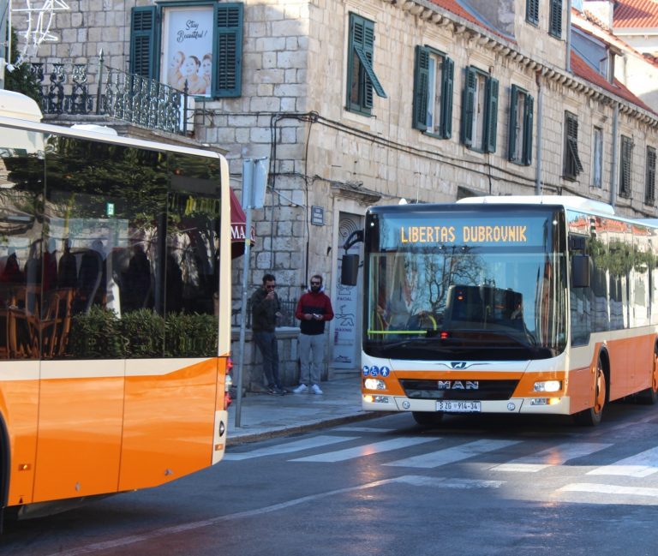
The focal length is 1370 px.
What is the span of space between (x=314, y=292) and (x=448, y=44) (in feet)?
33.1

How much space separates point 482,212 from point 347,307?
34.3 feet

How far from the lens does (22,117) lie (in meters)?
8.23

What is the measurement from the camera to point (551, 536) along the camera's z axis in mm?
8680

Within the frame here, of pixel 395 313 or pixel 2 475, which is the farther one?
pixel 395 313

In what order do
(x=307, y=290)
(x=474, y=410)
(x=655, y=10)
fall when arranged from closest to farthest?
1. (x=474, y=410)
2. (x=307, y=290)
3. (x=655, y=10)

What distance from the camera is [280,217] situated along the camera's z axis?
23828 mm

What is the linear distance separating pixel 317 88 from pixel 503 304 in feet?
32.0

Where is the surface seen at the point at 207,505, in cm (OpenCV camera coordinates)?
(-89, 167, 1007)

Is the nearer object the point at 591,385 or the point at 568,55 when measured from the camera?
the point at 591,385

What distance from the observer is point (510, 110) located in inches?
1288

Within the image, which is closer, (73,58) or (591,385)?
(591,385)

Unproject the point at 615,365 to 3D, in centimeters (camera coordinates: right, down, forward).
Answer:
(378, 115, 1806)

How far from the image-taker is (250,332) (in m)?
20.4

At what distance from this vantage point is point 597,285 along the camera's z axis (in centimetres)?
1716

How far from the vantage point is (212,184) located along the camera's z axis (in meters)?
9.48

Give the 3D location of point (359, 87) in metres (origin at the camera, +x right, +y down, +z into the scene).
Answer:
(0.57, -3.57, 25.64)

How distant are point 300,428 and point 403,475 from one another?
15.1 feet

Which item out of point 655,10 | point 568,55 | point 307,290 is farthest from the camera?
point 655,10

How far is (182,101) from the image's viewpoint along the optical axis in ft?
76.9

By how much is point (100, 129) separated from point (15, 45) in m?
13.3

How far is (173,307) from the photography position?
29.6 ft

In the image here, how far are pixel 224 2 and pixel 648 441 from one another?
12.4 meters
